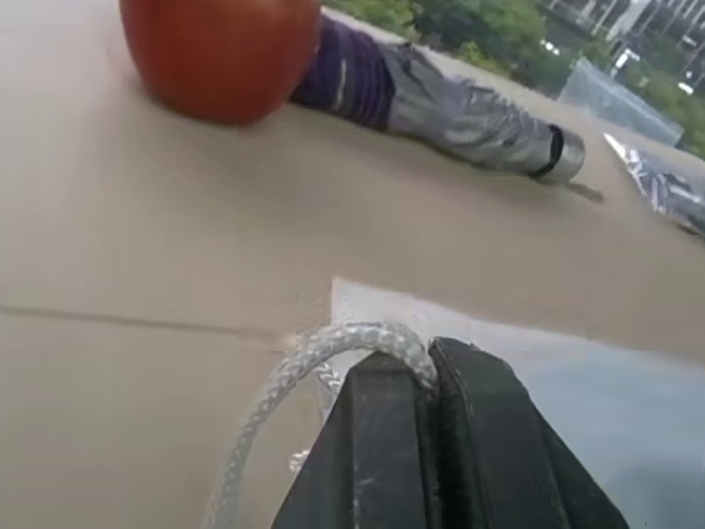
### Identify the one closer to the camera: the surface at (655, 359) or the surface at (695, 213).
surface at (655, 359)

### Can you tell how far the surface at (191, 51) is from the camera (cm)?
28.0

### Tell me the distance from the viewpoint to the surface at (669, 177). [cm]
56.4

### What's the z-distance of the surface at (386, 397) from the camera (cm)?
7.6

### Compute the depth of the surface at (482, 377) in camera coordinates. [cm]
7.9

### Estimate the camera's range to the surface at (458, 297). [cm]
28.2

### Measure the surface at (655, 359) to the surface at (482, 377), straight line. [cm]
27.3

